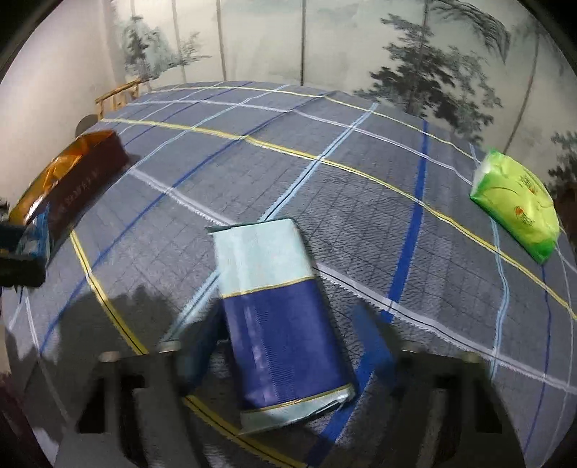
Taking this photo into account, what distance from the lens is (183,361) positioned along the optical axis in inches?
2.46

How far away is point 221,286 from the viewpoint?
11.5cm

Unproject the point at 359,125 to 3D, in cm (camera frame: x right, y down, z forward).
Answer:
(10.0, -17.0, 27.4)

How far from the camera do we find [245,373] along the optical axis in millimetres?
87

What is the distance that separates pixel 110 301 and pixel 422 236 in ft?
0.800

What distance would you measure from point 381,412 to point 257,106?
0.407m

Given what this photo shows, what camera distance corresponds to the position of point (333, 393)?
8.2 cm

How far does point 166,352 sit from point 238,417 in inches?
2.19

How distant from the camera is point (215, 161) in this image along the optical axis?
0.212 meters

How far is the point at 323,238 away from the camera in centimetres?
15.3

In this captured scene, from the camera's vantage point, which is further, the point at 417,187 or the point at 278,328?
the point at 417,187

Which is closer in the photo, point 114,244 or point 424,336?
point 424,336

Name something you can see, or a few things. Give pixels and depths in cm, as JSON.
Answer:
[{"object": "blue-and-white packet", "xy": [278, 317], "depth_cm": 10.5}]

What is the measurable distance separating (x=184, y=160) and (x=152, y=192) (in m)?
0.056

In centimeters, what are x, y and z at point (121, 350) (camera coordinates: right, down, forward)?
(-10.8, 6.9, 10.0)

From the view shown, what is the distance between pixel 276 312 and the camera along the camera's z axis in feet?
0.350

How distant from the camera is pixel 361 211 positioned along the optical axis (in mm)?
170

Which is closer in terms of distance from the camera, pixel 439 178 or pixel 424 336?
pixel 424 336
